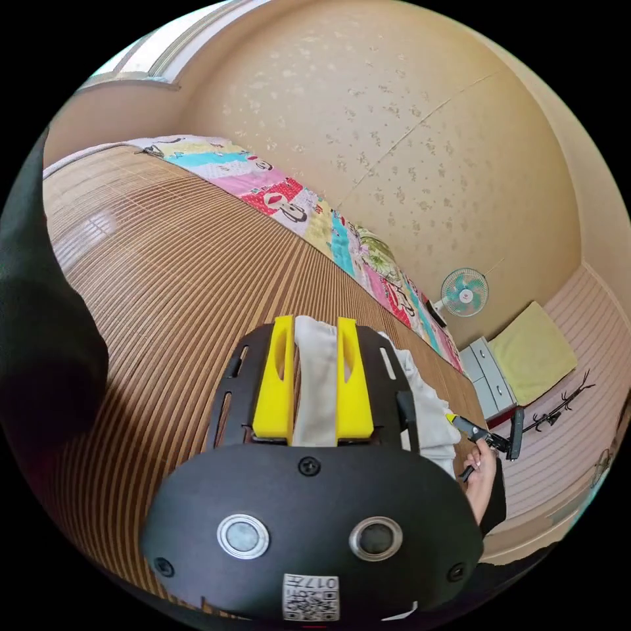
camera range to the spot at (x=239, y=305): 27.6 cm
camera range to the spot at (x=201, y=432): 15.1 cm
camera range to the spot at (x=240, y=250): 35.0 cm
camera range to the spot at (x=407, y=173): 100.1 cm
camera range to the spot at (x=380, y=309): 68.9 cm
